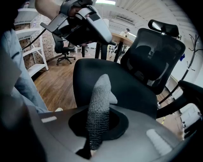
[request] the grey knitted cloth @ [101, 91] further from lens than the point at [114, 72]
Answer yes or no.
[reply] No.
[request] Report the depth value at the point at [86, 85]. Report lengths in inches. A rough figure will do. Leave out the unit.
[reply] 6
[request] Who is nearer to the camera, the point at [88, 97] or the point at [64, 84]?
[reply] point at [88, 97]
[request] Camera-to-point at [112, 78] range? Report lengths in inches. A rough figure will do. Leave out the unit.
[reply] 9
[request] How far away does the point at [83, 85] sit from the point where this was shot? Report lengths in inches. A rough figure will do. Leave out the unit.
[reply] 6
[request] Distance of the point at [65, 45] from the lens? Report lengths in inches. A rough figure will do. Leave out the unit.
[reply] 67
